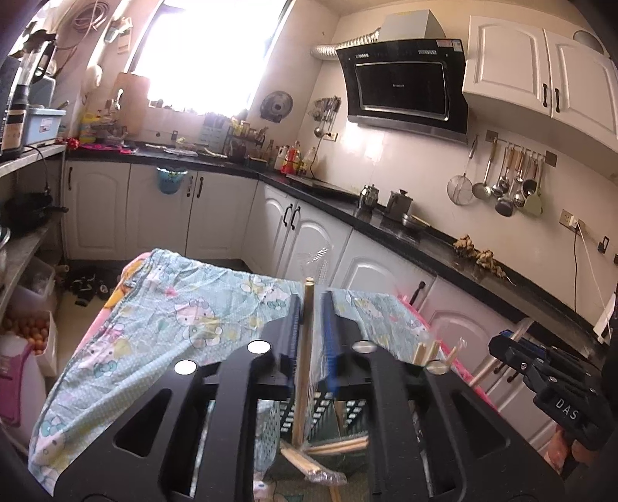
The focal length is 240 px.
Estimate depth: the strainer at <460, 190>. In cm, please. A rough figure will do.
From where the picture was taken, the strainer at <460, 190> is about 104 cm away.

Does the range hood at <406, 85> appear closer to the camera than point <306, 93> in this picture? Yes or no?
yes

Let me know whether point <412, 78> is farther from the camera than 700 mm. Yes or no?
yes

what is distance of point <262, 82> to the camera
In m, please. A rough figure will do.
The estimated depth of point <262, 82> from the camera is 1.67 m.

